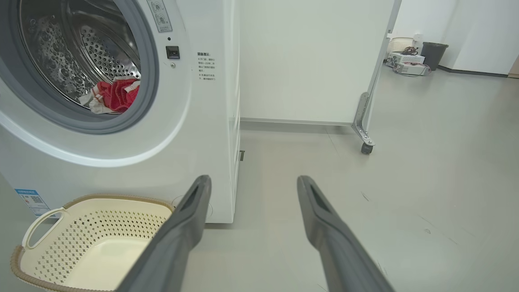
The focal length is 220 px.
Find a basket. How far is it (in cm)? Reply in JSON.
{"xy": [80, 259], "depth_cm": 51.3}
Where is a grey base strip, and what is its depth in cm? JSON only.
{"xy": [441, 68], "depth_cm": 246.1}
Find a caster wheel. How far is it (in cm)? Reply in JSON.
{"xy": [365, 149], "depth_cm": 94.7}
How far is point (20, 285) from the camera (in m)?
0.46
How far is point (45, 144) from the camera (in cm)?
46.8
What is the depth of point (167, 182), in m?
0.51
